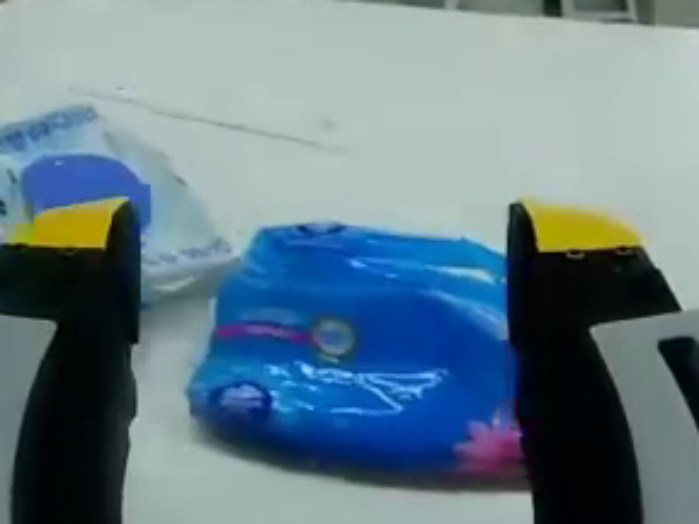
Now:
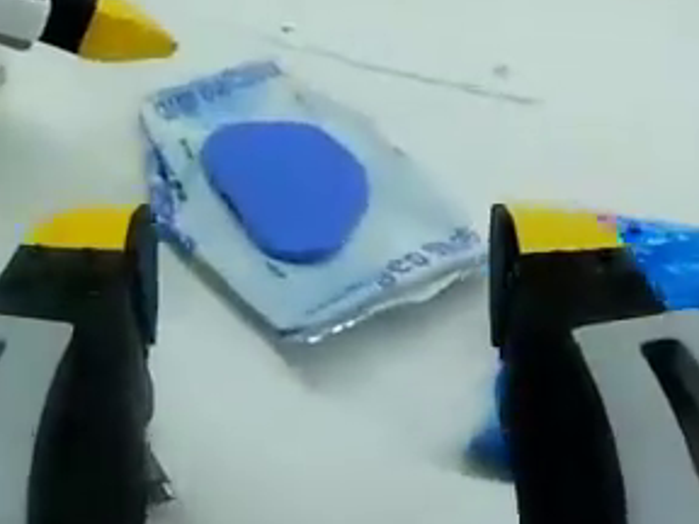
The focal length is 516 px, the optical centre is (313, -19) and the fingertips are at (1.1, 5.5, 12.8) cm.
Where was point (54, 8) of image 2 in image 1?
out of view
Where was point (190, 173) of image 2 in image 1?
[12, 194]
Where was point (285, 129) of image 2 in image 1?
[91, 161]
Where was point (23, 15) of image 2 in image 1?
out of view
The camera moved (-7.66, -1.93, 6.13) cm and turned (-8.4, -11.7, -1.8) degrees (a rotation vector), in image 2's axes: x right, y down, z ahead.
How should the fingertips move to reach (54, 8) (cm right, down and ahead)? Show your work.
Match in image 1: out of view, so can't triangulate
Estimated depth ≈ 20.3 cm
Right of the camera ≈ -11.2 cm
Down from the camera ≈ 1.2 cm
Offset = (right, down, depth) - fingertips = (-11.2, 1.2, 20.3) - (1.1, 5.5, 12.8) = (-12.3, -4.3, 7.5) cm
Between the fingers? no
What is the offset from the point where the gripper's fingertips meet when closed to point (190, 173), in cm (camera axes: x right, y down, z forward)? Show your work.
Match in image 1: (12, 194)
Lens distortion: too large to triangulate
Estimated depth ≈ 26.8 cm
Right of the camera ≈ -6.9 cm
Down from the camera ≈ 10.7 cm
Offset = (right, down, depth) - fingertips = (-6.9, 10.7, 26.8) - (1.1, 5.5, 12.8) = (-8.0, 5.2, 14.0) cm
Between the fingers? no
